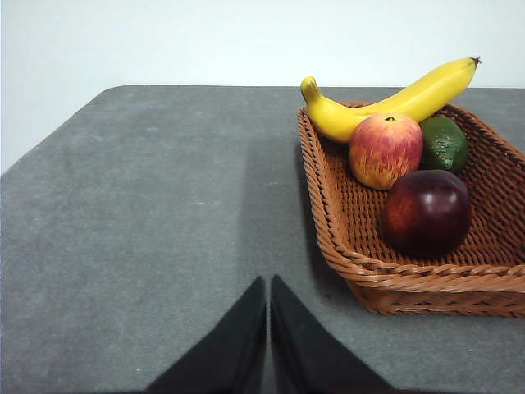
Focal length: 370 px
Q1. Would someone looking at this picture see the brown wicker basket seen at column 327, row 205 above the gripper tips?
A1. yes

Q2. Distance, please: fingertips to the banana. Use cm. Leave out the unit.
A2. 33.8

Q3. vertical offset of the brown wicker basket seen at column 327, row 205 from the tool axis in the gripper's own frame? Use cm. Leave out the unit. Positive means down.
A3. +2.5

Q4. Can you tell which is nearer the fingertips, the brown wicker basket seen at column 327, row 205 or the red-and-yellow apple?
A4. brown wicker basket

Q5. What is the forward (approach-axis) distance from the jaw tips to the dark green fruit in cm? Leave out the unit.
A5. 25.4

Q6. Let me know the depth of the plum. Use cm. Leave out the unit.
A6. 26.8

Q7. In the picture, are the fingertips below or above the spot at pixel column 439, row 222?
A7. below

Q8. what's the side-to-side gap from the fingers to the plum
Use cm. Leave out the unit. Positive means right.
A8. +11.3

